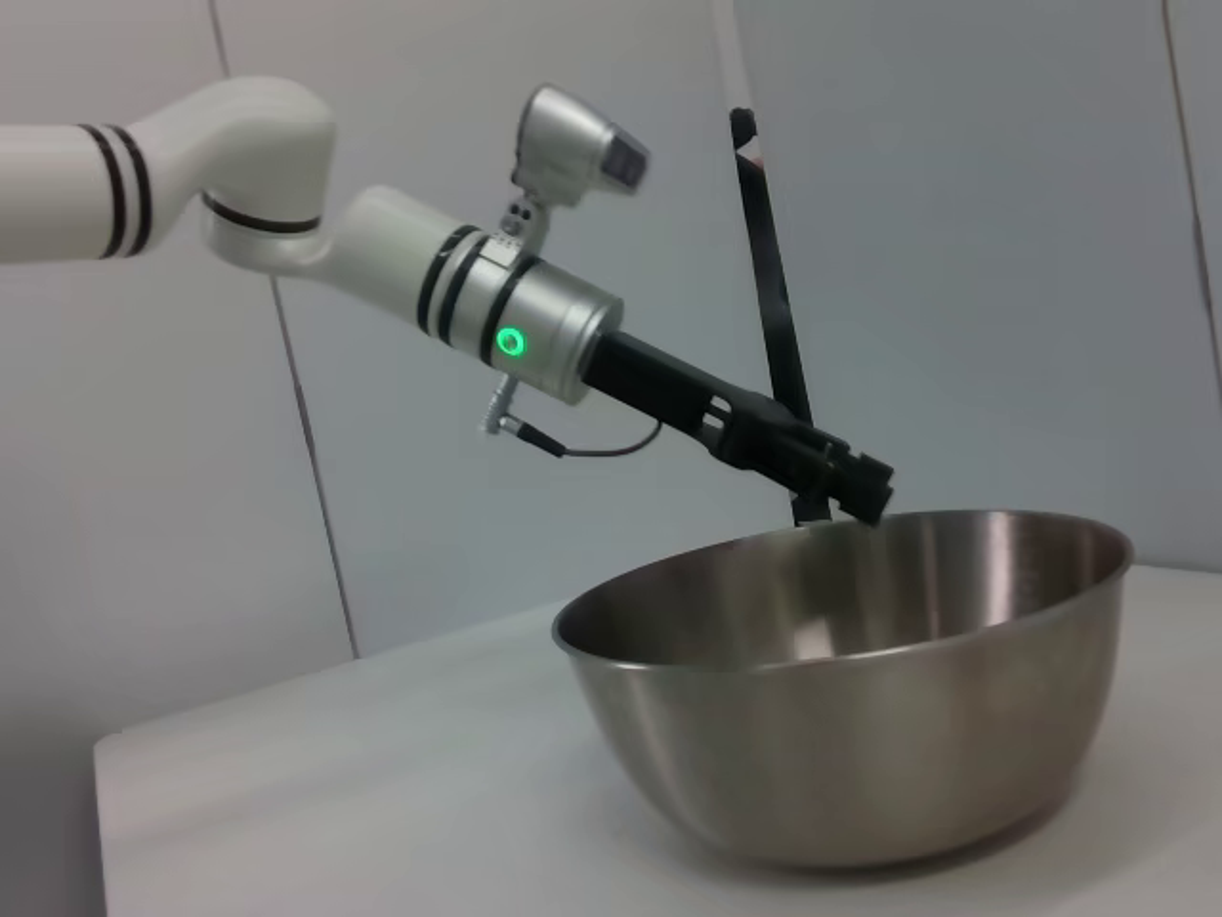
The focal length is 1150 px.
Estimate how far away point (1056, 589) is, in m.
0.480
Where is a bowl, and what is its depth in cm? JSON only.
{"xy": [860, 705], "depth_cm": 37.4}
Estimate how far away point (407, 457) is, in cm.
86.8
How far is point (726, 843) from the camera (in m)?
0.421
